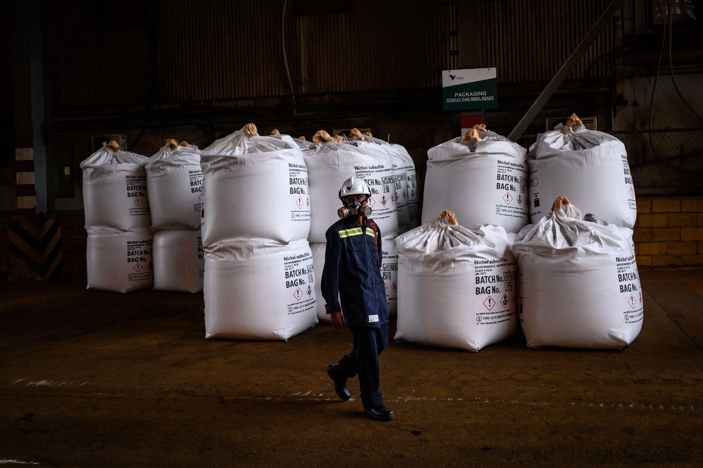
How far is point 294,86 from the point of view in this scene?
10.7 m

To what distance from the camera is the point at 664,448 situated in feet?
8.21

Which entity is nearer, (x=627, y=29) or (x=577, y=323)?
(x=577, y=323)

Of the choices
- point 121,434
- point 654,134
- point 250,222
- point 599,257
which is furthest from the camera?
point 654,134

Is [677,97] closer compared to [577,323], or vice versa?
[577,323]

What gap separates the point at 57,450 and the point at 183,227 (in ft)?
13.6

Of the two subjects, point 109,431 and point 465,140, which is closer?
point 109,431

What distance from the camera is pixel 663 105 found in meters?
9.77

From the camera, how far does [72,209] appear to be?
11969mm

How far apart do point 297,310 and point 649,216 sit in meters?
5.08

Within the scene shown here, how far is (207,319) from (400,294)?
5.21 feet

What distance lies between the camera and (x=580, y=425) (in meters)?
2.79

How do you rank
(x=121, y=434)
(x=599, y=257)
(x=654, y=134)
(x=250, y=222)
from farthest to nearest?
(x=654, y=134) > (x=250, y=222) > (x=599, y=257) > (x=121, y=434)

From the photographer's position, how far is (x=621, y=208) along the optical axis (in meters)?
4.63

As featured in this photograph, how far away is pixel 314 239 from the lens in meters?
5.24

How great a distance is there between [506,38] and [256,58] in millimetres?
4425

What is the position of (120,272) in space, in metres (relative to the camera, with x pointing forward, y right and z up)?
(6.99, -2.73, -0.45)

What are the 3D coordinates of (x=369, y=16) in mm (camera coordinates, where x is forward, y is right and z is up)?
(10383, 311, 3819)

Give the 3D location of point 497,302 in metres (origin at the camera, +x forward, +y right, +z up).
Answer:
(4.14, 1.02, -0.48)

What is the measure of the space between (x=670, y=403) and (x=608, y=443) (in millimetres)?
678

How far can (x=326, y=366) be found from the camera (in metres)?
3.96

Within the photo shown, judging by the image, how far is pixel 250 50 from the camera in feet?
35.4

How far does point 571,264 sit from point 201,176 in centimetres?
430
